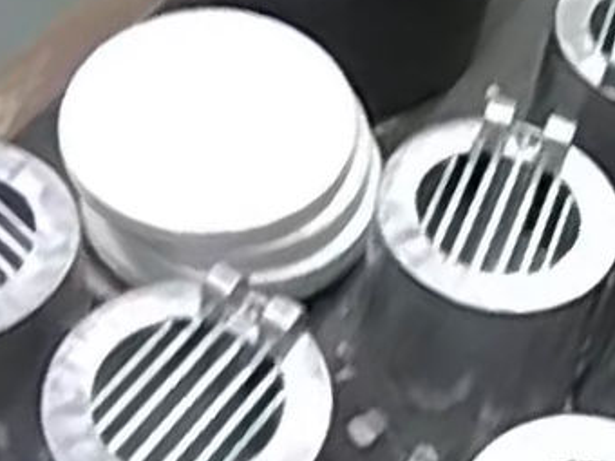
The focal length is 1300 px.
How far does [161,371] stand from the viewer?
42.0 centimetres

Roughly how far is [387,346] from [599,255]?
0.282 feet

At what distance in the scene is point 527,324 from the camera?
460 millimetres

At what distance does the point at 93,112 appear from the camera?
548mm

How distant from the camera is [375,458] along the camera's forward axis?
0.527 m

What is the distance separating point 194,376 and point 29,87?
0.886 feet

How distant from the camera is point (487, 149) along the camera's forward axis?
482 millimetres

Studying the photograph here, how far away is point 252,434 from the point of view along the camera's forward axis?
0.408 metres

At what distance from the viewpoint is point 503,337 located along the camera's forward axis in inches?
18.37

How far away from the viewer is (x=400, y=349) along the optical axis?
488 millimetres

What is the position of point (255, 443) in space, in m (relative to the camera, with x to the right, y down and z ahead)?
(-0.016, 0.065, 0.406)

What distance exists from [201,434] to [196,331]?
1.48 inches

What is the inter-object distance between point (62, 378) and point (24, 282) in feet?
0.126

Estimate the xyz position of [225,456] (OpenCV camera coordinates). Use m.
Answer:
(-0.025, 0.068, 0.403)

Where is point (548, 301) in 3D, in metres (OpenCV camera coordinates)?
(0.083, 0.024, 0.449)

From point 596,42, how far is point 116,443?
0.864ft

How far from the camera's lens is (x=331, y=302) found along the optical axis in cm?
56.5
